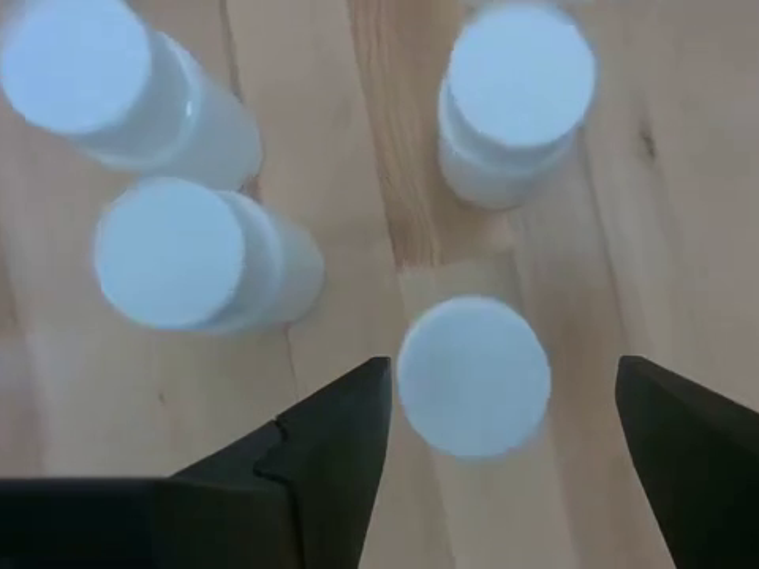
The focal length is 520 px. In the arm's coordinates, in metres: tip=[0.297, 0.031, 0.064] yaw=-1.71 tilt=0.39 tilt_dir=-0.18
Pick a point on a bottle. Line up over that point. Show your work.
Bottle: pixel (516, 92)
Spot straight below the gripper: (500, 371)
Error right in the picture ≈ 0.004 m
Error up in the picture ≈ 0.065 m
Picture right, in the arm's axes = (cos(yaw), sin(yaw)) = (cos(-1.71), sin(-1.71)) = (-0.139, -0.990)
Picture up, in the arm's axes = (-sin(yaw), cos(yaw)) = (0.990, -0.139)
Move = error right × picture right + error up × picture up = 0.004 × (-0.139, -0.990) + 0.065 × (0.990, -0.139) = (0.064, -0.013) m
New position = tip + move = (0.297, 0.031) + (0.064, -0.013) = (0.361, 0.018) m
Distance to move = √(0.064² + (-0.013)²) = 0.065 m
Lined up already (within 0.02 m)? 0.065 ≥ 0.02, so no
